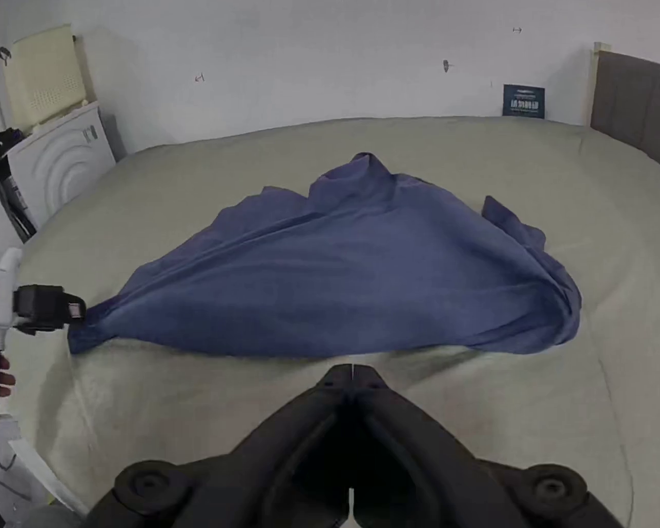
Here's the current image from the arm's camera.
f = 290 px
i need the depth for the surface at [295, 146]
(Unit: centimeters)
78.9 cm, roughly.
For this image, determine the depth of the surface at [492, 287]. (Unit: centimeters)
I'd say 26.8 cm.
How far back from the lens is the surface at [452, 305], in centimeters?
I'd say 26.7 cm.
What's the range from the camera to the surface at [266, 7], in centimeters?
Depth: 76.3 cm.
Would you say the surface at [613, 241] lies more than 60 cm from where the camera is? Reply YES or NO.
NO
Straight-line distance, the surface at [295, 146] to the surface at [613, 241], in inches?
They're about 31.0 in apart.
